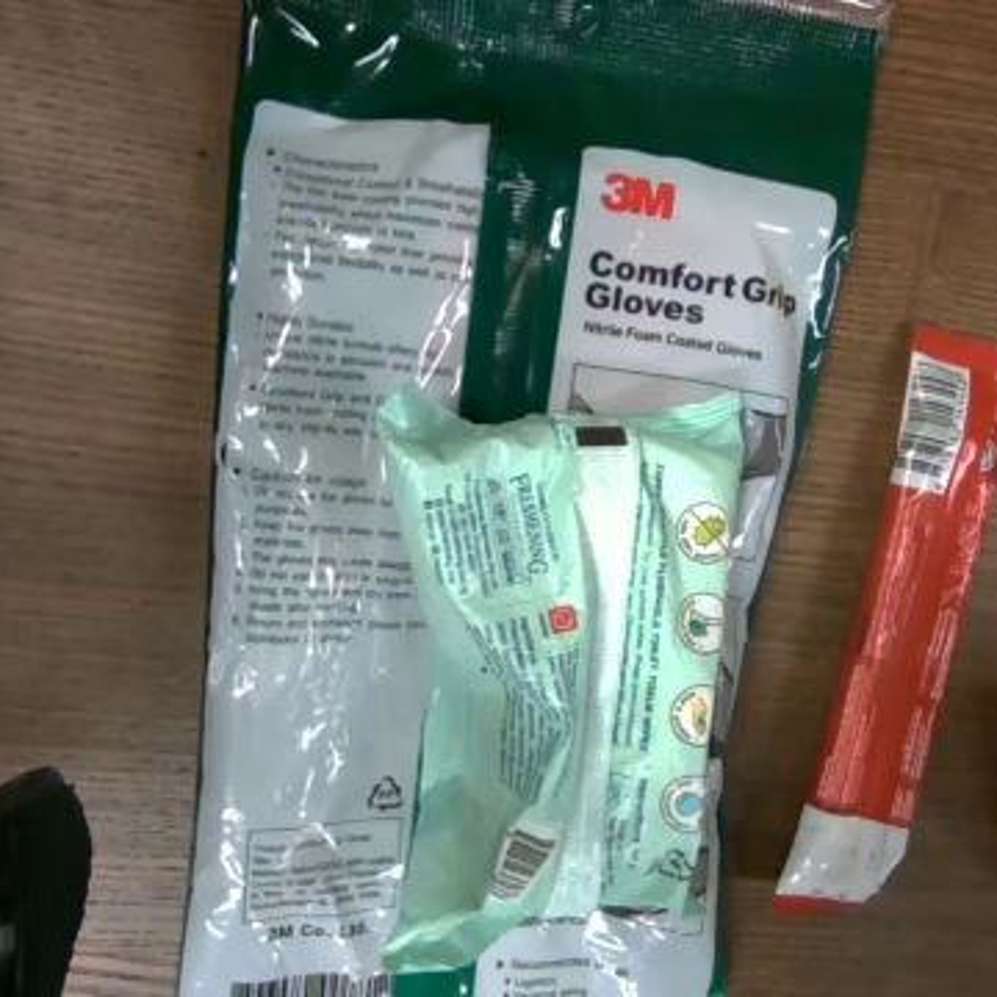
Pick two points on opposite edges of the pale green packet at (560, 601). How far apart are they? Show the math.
True span ≈ 10.9 cm
Edges: (560, 416), (560, 915)
Span in pixels = 915 − 416 = 499 px
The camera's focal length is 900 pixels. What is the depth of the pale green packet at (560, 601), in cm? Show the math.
Depth = focal length × true span ÷ span in pixels = 900 × 10.9 ÷ 499 = 19.7 cm
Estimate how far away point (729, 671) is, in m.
0.22
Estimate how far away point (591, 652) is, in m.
0.18
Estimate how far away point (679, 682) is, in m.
0.19
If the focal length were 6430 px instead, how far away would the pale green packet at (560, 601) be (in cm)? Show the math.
Depth = focal length × true span ÷ span in pixels = 6430 × 10.9 ÷ 499 = 140.5 cm
